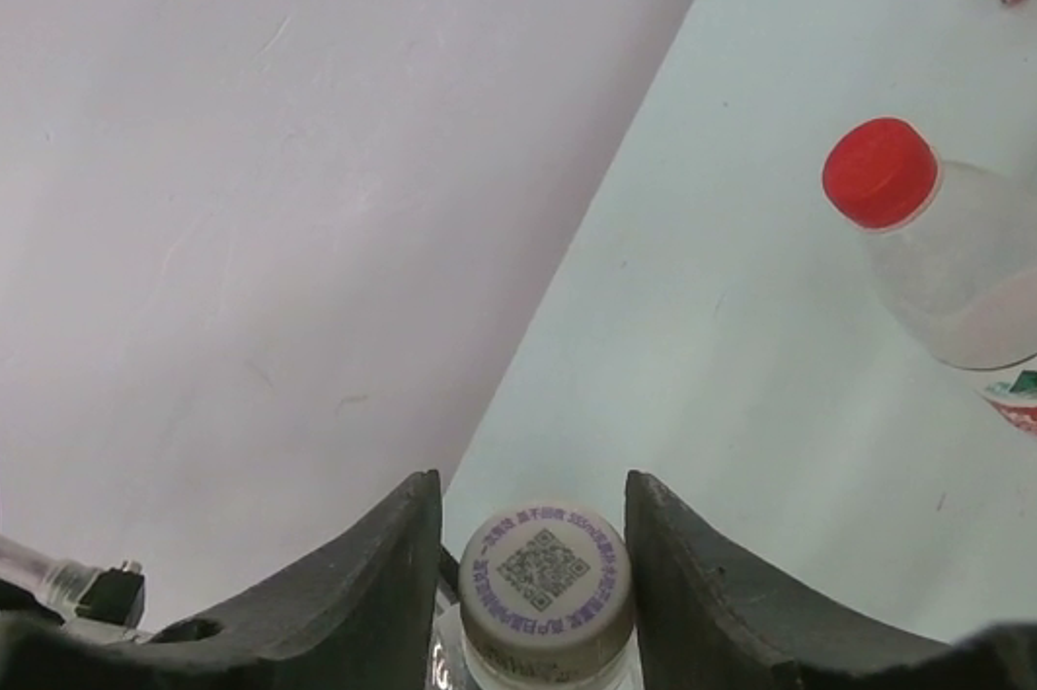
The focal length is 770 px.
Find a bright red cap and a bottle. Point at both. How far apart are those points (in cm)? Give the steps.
Bright red cap: at (882, 170), depth ≈ 23.2 cm
Bottle: at (985, 277), depth ≈ 25.5 cm
Offset in the image plane ≈ 5.4 cm
Depth offset = 25.5 - 23.2 = 2.3 cm
Distance = √(offset in the image plane² + depth offset²) = √(5.4² + 2.3²) = 5.9 cm
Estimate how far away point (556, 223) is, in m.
0.85
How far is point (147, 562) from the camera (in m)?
0.74
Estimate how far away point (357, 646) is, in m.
0.08
